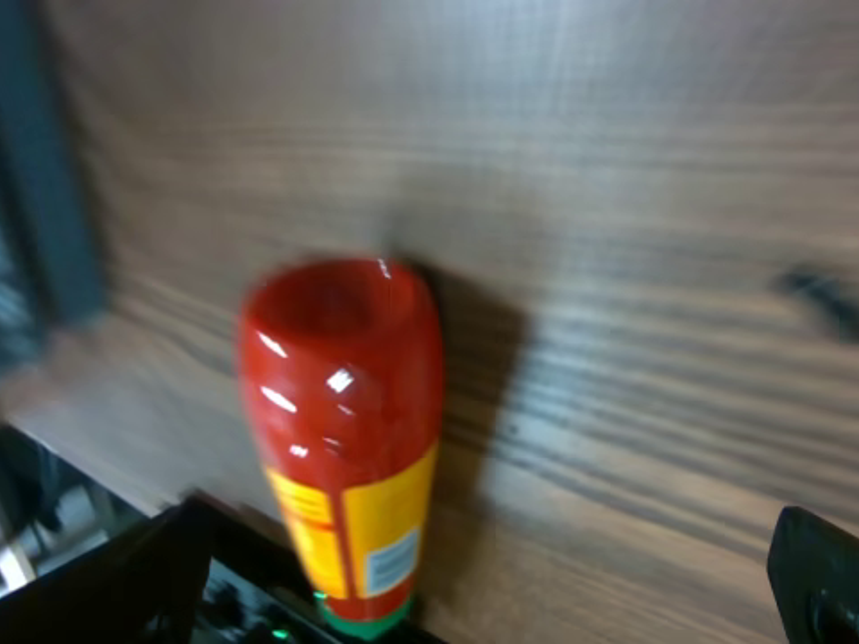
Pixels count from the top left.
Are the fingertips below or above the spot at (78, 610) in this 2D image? Above.
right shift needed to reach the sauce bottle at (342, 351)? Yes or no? No.
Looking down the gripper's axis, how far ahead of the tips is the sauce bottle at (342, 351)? About 67 millimeters.
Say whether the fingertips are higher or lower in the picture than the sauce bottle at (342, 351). Lower.
